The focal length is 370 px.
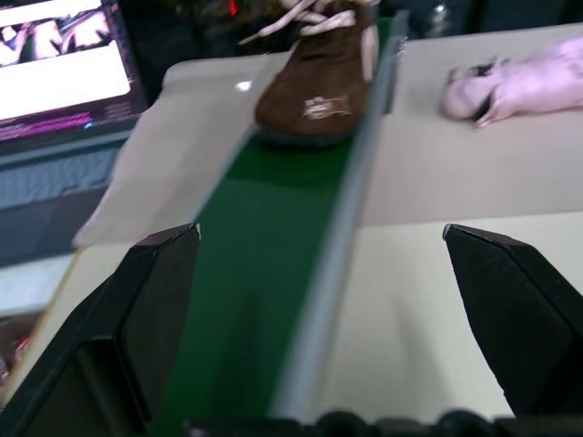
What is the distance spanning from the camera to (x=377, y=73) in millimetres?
314

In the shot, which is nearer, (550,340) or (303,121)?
(550,340)

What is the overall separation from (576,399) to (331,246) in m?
0.117

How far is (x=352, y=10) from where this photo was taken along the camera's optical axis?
0.245m

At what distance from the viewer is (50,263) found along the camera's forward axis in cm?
38.0

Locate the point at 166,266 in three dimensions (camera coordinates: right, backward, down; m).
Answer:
(-0.027, -0.079, 0.010)

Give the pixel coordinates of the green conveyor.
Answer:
(265,264)

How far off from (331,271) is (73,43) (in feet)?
1.751

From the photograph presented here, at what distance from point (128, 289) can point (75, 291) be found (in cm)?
23.2

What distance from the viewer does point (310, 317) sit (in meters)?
0.144

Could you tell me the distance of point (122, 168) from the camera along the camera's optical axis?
36.5cm

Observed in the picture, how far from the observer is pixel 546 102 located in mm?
340

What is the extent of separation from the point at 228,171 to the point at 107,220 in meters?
0.146

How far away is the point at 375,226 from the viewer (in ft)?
0.917

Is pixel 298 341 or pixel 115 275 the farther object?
pixel 298 341

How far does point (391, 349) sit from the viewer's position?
0.210 metres

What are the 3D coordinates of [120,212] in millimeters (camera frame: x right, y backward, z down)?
(-149, -317, -5)

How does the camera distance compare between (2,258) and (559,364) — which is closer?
(559,364)
